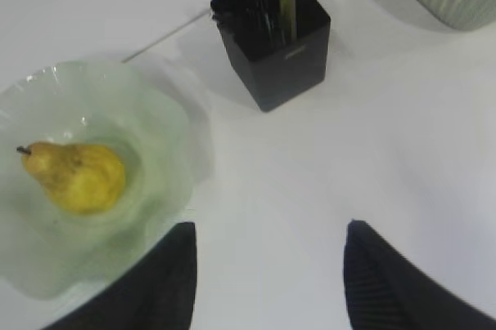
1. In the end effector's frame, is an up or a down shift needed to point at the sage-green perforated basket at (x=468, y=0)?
up
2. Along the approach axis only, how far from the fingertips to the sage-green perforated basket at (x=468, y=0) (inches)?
about 11.1 in
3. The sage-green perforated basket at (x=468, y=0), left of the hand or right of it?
right
